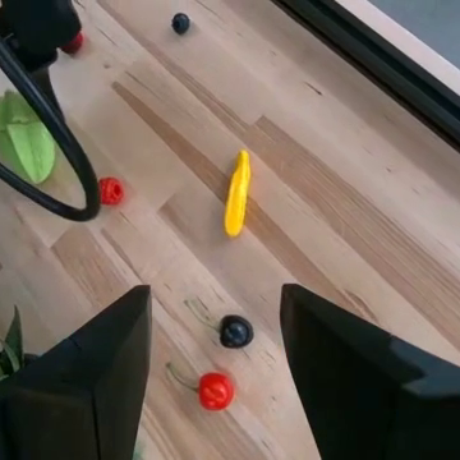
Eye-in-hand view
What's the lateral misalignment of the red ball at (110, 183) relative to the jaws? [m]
Left by 0.067 m.
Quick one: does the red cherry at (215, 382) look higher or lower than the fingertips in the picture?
Lower.
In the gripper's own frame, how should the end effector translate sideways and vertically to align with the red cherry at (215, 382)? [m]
Right by 0.013 m, down by 0.150 m.
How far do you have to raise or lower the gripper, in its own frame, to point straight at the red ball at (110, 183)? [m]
Down by 0.025 m.
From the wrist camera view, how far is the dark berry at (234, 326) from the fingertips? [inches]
Roughly 7.4 in.
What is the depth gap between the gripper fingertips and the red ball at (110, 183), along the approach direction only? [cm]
Roughly 22.6 cm.
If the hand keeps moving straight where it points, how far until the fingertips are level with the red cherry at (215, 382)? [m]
Roughly 0.142 m.
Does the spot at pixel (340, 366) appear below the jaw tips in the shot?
Yes.
